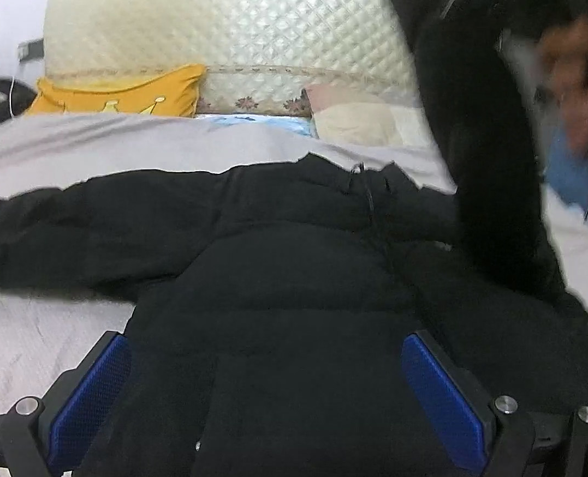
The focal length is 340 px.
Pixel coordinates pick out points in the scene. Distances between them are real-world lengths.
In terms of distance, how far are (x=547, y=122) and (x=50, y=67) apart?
6.976 feet

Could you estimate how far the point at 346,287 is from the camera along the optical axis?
327 millimetres

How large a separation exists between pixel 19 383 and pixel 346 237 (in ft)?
1.340

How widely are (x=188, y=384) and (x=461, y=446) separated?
8.33 inches

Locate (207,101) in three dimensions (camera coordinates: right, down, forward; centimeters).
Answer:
(-28.8, -46.6, 104.2)

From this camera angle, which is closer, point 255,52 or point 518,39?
point 518,39

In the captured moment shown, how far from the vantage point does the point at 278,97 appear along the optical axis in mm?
1072

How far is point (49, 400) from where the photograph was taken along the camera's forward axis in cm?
6.3

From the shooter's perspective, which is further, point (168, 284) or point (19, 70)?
point (19, 70)

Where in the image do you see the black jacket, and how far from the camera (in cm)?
(300,271), 33.9 cm

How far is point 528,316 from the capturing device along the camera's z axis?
0.314m

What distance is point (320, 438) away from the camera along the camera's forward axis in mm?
197

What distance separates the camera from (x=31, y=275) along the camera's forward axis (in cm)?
30.3

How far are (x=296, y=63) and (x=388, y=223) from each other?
79.3 centimetres

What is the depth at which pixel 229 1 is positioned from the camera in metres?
0.879

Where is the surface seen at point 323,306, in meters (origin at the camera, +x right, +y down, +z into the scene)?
(0.027, 0.062, 0.302)

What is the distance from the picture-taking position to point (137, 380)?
0.733ft

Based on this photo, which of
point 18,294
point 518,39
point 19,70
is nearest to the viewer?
point 518,39
